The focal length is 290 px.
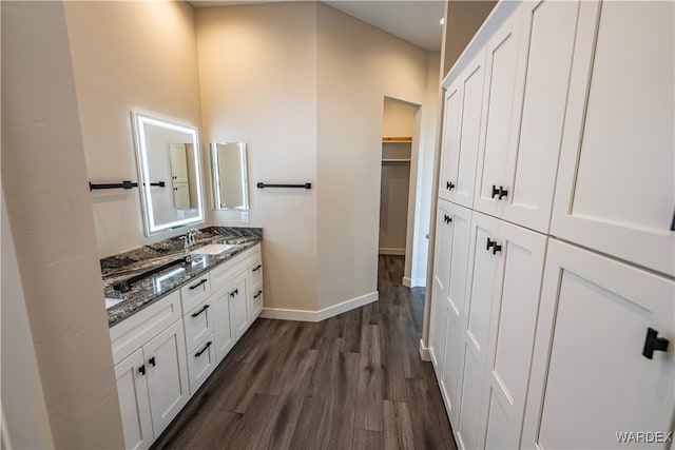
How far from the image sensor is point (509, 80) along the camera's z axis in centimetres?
108

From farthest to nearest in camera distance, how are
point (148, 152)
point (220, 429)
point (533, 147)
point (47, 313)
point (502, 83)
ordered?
1. point (148, 152)
2. point (220, 429)
3. point (502, 83)
4. point (533, 147)
5. point (47, 313)

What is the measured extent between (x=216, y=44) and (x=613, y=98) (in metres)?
3.09

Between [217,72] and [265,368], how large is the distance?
2728 mm

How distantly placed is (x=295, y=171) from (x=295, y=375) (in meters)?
1.79

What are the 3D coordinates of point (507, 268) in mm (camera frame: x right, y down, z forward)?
(645, 164, 1085)

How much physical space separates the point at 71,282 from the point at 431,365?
8.15 ft

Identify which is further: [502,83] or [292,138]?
[292,138]

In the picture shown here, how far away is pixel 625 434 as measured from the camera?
573 mm

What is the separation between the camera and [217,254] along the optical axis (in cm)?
230

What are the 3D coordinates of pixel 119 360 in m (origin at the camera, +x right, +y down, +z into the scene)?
(-1.00, 0.62, 1.31)

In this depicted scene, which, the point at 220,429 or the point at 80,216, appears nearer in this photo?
the point at 80,216

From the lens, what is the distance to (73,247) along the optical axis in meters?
0.48

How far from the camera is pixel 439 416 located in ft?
6.08

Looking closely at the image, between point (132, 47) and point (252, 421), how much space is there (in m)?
2.68

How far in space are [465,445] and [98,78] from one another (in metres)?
2.98

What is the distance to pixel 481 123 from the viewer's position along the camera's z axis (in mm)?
1365

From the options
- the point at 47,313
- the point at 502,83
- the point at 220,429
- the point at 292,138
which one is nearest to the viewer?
the point at 47,313

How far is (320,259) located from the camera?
293 cm

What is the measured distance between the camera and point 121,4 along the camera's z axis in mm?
1925

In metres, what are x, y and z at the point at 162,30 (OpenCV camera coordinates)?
(-1.41, -1.57, 2.31)

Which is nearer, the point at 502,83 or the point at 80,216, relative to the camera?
the point at 80,216

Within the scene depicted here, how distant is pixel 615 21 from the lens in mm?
607
